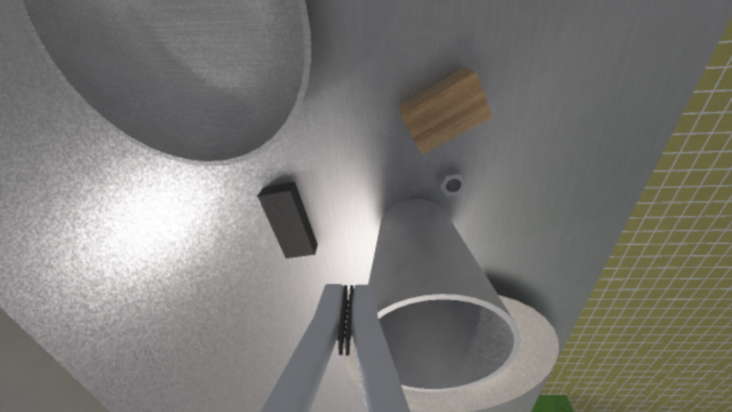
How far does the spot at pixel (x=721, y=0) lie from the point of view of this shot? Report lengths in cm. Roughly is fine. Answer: 15 cm
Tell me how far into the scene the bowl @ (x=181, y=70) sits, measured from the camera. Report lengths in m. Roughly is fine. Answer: 0.17 m
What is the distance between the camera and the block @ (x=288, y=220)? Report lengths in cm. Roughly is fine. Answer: 21 cm
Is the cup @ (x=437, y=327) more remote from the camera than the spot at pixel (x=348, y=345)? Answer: yes
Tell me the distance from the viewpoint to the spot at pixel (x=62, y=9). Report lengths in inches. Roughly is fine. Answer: 6 in
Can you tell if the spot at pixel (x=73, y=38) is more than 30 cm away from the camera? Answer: no
